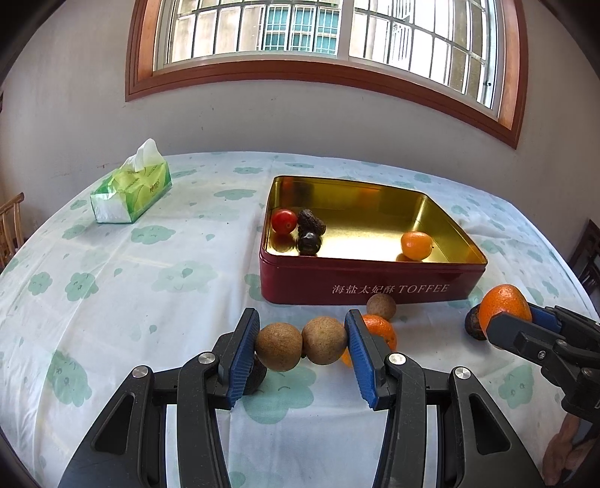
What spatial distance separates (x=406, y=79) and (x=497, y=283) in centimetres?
74.6

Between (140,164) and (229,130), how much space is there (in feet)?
1.44

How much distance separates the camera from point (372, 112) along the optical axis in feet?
1.94

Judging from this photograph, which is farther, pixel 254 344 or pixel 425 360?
pixel 425 360

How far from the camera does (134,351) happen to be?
136mm

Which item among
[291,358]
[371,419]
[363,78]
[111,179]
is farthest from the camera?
[363,78]

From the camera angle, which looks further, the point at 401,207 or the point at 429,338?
the point at 401,207

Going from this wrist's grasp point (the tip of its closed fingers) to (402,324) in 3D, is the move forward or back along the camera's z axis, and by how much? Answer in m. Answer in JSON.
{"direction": "forward", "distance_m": 0.055}

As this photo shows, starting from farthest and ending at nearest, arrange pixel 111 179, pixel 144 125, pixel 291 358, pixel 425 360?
pixel 144 125 → pixel 111 179 → pixel 425 360 → pixel 291 358

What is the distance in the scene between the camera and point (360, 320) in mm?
107

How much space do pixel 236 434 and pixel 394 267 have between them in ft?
0.55

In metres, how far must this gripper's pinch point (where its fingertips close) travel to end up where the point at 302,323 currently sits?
0.06

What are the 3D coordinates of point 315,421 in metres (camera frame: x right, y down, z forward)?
(0.009, 0.107, 0.119)

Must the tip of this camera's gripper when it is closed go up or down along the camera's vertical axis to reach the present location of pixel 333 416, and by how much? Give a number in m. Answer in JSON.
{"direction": "down", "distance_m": 0.071}

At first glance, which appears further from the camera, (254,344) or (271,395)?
(271,395)

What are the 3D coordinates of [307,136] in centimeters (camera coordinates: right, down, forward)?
(2.0, -36.5, 65.0)

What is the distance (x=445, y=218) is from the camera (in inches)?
10.58

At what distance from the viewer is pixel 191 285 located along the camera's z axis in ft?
0.66

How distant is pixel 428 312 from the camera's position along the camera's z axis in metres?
0.20

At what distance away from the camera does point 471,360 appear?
0.15 metres

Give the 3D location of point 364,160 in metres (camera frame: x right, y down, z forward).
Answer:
(0.205, -0.306, 0.688)

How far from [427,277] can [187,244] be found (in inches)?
10.11

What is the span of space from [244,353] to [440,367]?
0.16 m

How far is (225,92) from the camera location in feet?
1.83

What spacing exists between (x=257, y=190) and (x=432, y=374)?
36.6 cm

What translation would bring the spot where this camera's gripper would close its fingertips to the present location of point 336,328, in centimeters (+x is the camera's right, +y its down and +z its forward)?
(1.7, 0.1, -2.5)

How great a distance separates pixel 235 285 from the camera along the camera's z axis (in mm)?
206
